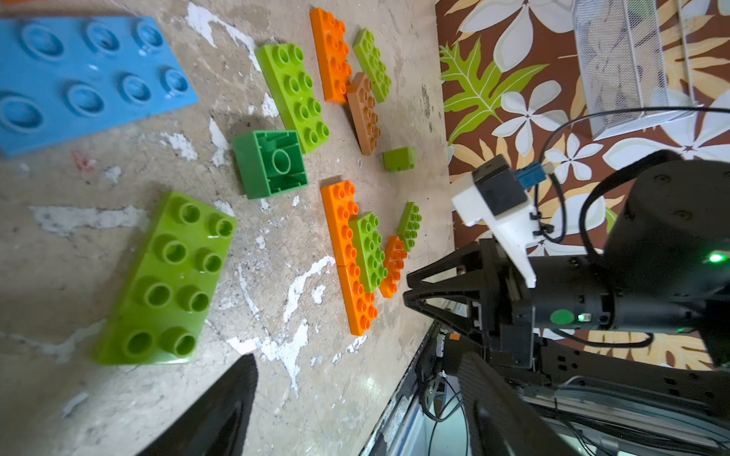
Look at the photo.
Q: fingertips to the blue brick at (79,79), full move in tool frame pls
Roughly is fine.
A: Left: 4 inches, up: 4 inches, forward: 1 inch.
Q: displacement to the upturned dark green square, fingertip origin, gripper axes
Roughly is fine.
A: Left: 2 inches, up: 2 inches, forward: 3 inches.
Q: How far apart are the jaw tips and the lime brick at (166,276)? Roughly is fine.
A: 3 inches.
